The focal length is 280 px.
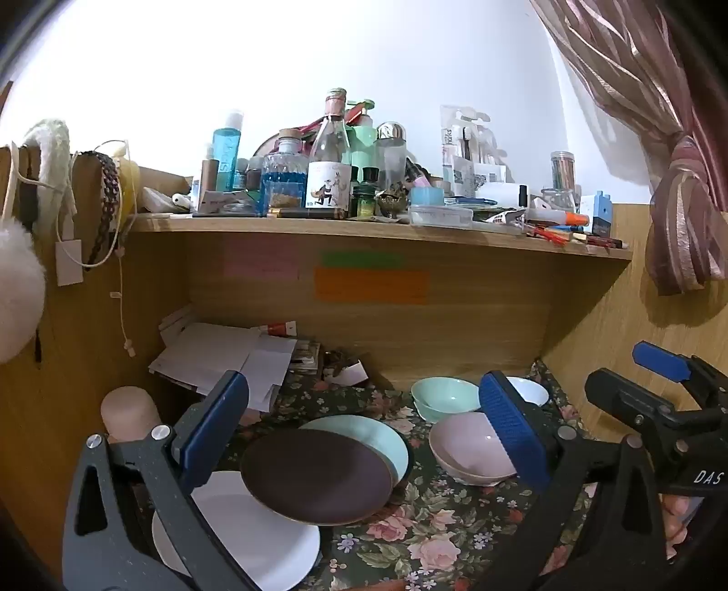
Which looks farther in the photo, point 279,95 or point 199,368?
point 279,95

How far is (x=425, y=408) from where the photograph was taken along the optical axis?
0.453 m

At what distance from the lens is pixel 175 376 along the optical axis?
1.059ft

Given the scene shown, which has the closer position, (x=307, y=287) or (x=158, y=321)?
(x=158, y=321)

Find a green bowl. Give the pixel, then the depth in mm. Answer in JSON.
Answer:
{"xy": [444, 396], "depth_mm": 539}

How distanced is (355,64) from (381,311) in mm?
509

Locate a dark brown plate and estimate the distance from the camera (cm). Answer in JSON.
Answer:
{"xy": [316, 475], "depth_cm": 31.9}

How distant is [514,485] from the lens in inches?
11.39

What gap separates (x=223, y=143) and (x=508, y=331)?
64.9 cm

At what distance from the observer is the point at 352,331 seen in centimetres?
53.3

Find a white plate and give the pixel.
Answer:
[255,541]

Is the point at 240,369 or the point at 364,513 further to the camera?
the point at 240,369

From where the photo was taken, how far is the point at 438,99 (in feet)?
1.475

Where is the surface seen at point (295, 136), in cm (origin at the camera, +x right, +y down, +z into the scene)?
(-8.4, -19.5, 30.1)

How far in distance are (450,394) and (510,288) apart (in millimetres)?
257

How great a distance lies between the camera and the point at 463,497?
286mm

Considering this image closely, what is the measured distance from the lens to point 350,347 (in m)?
0.540

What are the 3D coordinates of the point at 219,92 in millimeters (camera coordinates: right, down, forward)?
(-303, -420, 413)

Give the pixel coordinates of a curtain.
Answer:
[682,205]

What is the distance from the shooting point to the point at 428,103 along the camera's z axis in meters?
0.452

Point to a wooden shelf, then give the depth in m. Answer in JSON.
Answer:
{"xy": [364, 227], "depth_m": 0.274}

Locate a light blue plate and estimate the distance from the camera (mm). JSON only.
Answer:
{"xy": [378, 437], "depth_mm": 418}

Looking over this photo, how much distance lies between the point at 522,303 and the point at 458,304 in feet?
0.524
